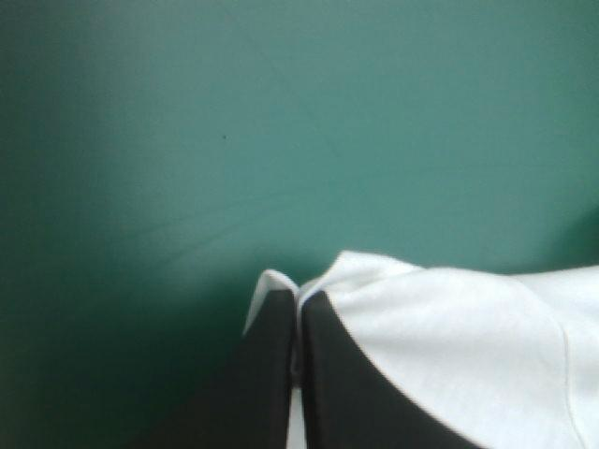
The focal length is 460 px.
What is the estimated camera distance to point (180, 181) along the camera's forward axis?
0.555ft

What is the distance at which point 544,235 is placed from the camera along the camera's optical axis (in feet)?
0.719

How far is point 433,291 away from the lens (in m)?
0.183

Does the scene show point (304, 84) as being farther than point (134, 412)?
Yes

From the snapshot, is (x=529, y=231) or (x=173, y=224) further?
(x=529, y=231)

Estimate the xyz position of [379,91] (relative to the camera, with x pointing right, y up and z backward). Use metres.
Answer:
(0.037, 0.049, -0.206)

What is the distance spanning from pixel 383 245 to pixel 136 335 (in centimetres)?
9.9

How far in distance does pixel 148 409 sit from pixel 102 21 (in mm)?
138

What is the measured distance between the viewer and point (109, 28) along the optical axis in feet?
0.565

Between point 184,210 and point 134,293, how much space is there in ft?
0.108

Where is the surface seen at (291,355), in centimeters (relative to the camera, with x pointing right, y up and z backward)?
(-0.1, -3.3, -9.8)

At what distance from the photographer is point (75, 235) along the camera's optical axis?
0.507 feet

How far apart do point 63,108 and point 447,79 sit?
165mm

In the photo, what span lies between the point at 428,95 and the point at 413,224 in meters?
0.062

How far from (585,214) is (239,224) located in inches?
6.81

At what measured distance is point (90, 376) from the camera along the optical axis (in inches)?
5.84

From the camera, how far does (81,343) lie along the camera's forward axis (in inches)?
5.87

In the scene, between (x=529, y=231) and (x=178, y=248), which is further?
(x=529, y=231)

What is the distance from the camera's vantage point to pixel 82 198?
0.517 feet

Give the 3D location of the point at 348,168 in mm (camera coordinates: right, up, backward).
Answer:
(22, 14, -192)

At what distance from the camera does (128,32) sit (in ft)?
0.571
